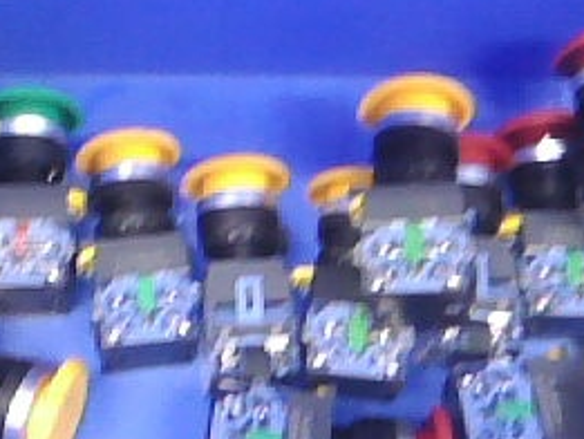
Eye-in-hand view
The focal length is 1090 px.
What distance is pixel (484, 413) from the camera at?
Pixel (484, 413) sits about 35.9 centimeters away.
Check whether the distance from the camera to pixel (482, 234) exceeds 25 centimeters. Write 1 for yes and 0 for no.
1
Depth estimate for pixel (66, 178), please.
It's 38.7 centimeters away.
